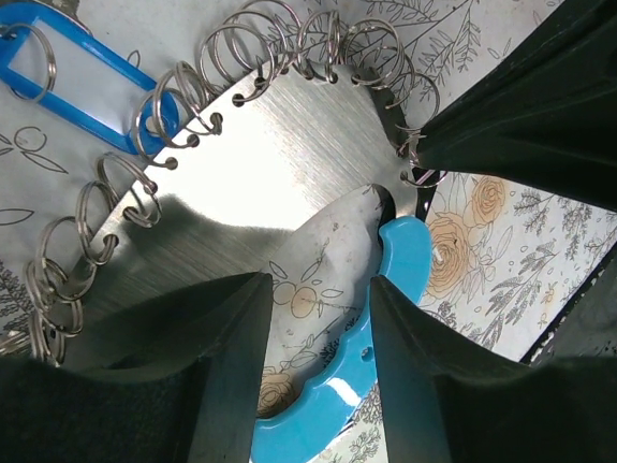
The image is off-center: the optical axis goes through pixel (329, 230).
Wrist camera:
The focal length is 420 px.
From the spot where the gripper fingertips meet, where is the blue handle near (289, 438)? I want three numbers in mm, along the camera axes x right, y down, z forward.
-12, 62, 11
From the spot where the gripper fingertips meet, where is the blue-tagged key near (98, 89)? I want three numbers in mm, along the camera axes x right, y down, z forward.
-59, -56, -37
